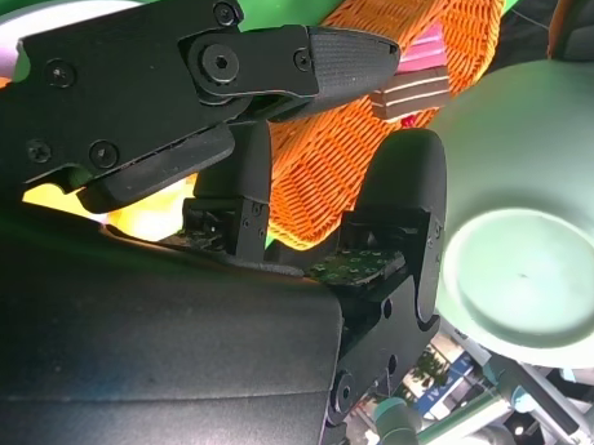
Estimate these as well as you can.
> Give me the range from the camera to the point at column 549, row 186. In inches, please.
Approximately 9.1 inches
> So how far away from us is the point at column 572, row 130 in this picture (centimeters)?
Approximately 23.7 centimeters
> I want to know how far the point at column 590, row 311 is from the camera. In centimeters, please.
Approximately 25.3 centimeters
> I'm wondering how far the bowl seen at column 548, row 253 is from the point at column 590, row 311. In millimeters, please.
Approximately 40 millimeters
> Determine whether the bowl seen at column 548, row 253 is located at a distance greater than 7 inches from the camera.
Yes
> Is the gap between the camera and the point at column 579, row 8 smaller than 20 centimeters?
No
